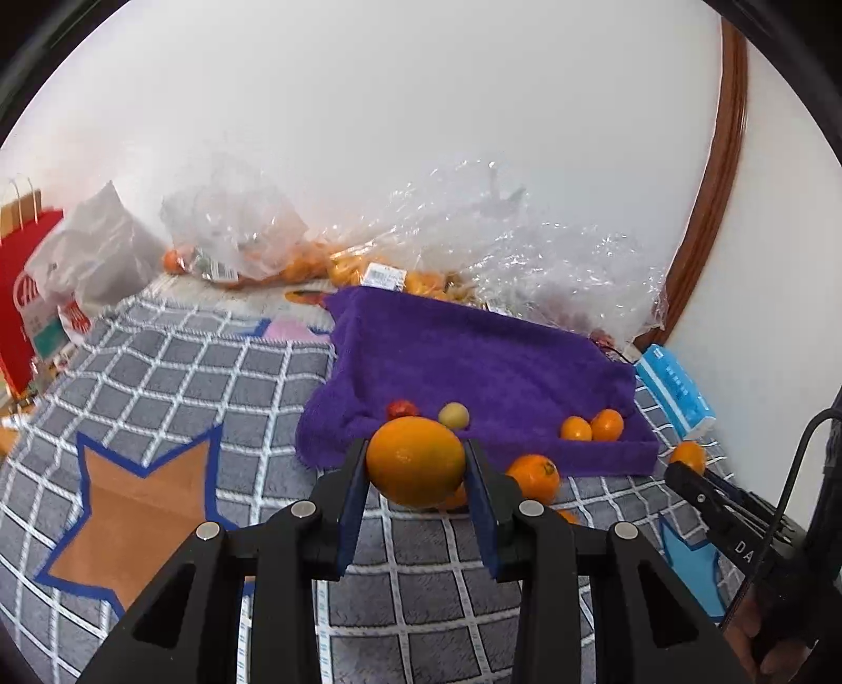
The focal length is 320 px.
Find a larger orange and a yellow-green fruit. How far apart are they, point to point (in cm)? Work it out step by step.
Larger orange: pixel (413, 456), depth ≈ 10.0 cm
Yellow-green fruit: pixel (454, 416), depth ≈ 24.7 cm
Gap across the image ≈ 3.2 cm
Depth gap = 24.7 - 10.0 = 14.7 cm
Total distance = sqrt(gap across the image^2 + depth gap^2) = sqrt(3.2^2 + 14.7^2) = 15.0 cm
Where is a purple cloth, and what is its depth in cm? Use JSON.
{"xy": [521, 376], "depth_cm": 35.5}
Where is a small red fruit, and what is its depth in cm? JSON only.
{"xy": [408, 407], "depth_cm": 23.8}
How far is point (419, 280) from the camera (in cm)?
41.0
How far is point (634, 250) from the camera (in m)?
0.317
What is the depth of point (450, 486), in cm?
10.3
